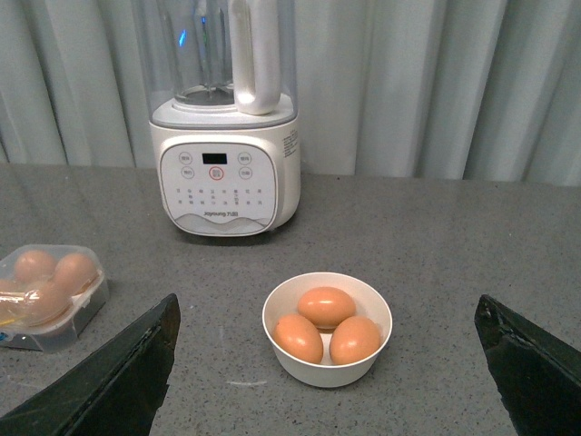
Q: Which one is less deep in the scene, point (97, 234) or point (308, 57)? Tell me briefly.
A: Point (97, 234).
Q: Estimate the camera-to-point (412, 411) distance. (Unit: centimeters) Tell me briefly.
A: Around 30.0 centimetres.
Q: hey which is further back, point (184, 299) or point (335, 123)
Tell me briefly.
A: Point (335, 123), it's more distant.
